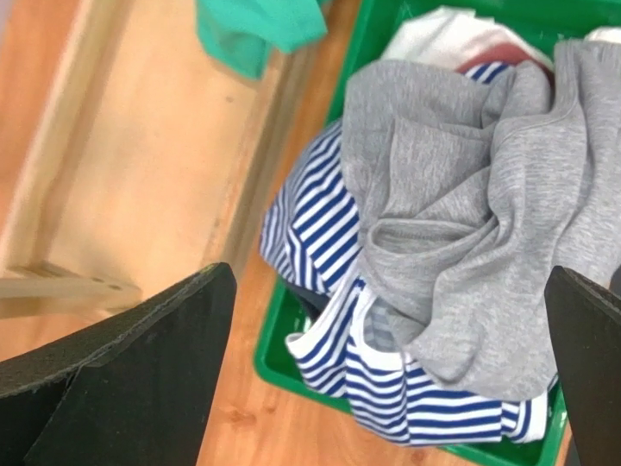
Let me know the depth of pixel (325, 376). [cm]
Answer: ~37 cm
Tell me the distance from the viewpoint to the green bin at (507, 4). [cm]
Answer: ~45 cm
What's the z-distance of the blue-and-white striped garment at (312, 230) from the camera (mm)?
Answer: ~377 mm
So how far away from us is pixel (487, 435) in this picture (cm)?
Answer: ~33 cm
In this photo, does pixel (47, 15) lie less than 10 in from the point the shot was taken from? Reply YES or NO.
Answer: NO
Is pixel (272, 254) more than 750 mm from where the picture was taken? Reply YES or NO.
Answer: NO
